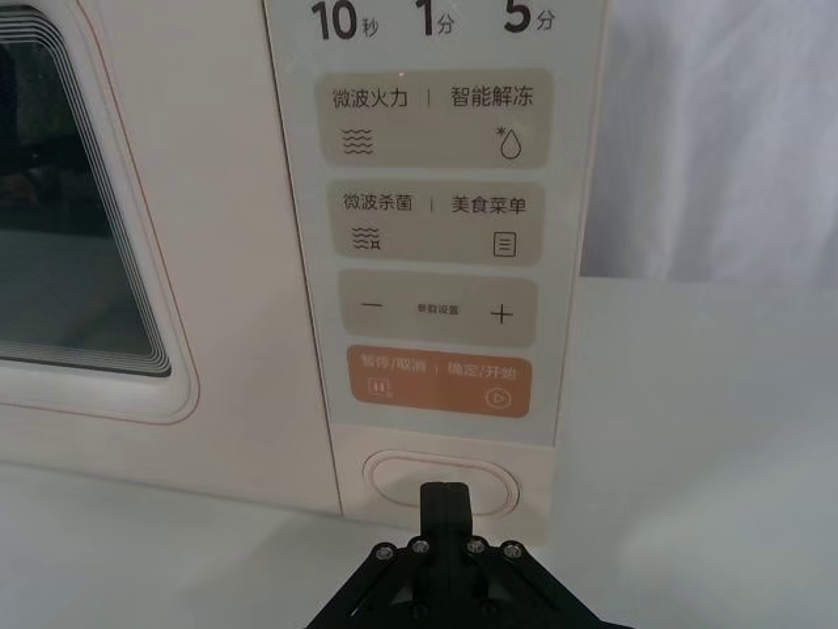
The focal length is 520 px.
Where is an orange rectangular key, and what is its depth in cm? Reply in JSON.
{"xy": [439, 380], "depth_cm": 16.5}
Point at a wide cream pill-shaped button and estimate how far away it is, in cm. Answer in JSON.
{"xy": [394, 478], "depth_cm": 19.2}
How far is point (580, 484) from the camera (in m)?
0.24
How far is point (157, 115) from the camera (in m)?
0.14
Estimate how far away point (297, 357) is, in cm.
17.3
